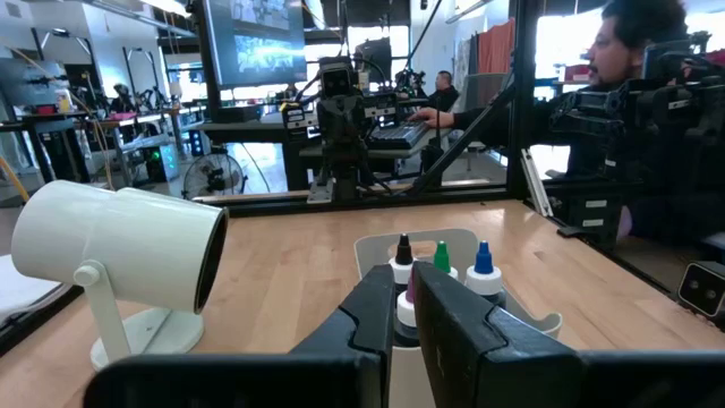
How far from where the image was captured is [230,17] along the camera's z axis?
1.187 m

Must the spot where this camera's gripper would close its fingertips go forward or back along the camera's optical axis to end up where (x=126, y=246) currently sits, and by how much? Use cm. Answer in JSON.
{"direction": "forward", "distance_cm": 19.8}

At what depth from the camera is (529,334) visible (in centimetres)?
6.4

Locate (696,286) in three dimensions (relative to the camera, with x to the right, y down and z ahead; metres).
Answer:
(0.341, 0.080, 0.375)

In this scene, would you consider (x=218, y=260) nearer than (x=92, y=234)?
No

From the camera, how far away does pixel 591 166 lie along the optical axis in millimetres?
837

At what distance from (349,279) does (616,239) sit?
2.189ft

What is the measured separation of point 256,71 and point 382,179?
0.768 m

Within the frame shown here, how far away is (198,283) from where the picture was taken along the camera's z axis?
32.5cm

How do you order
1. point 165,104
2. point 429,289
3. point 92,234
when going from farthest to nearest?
point 165,104
point 92,234
point 429,289

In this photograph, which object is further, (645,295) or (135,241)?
(645,295)

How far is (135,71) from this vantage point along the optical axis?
4.081 meters

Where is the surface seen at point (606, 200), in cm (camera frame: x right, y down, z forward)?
(52.5, -1.9, 79.4)

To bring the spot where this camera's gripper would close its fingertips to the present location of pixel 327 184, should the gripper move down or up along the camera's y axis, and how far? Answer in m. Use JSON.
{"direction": "up", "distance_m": 0.075}

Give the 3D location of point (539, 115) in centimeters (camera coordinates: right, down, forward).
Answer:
(36.7, -19.7, 77.0)

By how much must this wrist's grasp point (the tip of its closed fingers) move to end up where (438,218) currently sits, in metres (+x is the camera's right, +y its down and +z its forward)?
(0.129, -0.001, 0.586)

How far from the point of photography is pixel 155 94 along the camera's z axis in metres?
4.037

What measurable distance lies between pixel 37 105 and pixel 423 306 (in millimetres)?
4712

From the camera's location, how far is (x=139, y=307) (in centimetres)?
45.1

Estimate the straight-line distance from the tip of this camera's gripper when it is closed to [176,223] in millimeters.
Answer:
282

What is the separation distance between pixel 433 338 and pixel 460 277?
0.333 meters

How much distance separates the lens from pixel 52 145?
345.5 cm

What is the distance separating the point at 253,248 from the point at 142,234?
0.296 meters

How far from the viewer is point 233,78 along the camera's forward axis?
3.983 feet

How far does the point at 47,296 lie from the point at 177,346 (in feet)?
0.731

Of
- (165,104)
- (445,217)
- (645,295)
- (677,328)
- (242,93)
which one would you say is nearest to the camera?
(677,328)

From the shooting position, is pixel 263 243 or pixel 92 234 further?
pixel 263 243
